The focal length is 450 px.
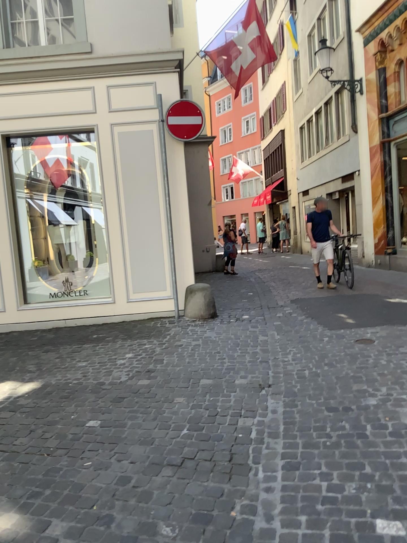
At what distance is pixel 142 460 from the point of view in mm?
2629

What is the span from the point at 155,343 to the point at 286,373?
5.49 feet

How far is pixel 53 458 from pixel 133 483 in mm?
619

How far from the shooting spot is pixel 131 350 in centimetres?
481

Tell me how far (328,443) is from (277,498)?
1.98ft

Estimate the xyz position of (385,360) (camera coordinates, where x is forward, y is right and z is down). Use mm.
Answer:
(3875, 1568, 783)

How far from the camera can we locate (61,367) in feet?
14.5

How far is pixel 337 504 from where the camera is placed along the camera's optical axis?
2.11 m

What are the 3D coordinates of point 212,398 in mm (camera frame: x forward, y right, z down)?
(3459, 59, 993)

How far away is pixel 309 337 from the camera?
16.1 ft

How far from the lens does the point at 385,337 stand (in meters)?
4.50

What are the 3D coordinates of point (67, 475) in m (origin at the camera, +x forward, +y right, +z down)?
(2.51, -0.76, 1.15)

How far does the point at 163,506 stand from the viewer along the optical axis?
2191 mm

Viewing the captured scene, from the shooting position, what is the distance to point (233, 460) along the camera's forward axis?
258 centimetres

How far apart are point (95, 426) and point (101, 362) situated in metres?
1.38

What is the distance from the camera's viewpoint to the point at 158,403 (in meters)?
3.43

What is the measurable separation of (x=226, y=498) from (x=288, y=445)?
2.00 feet
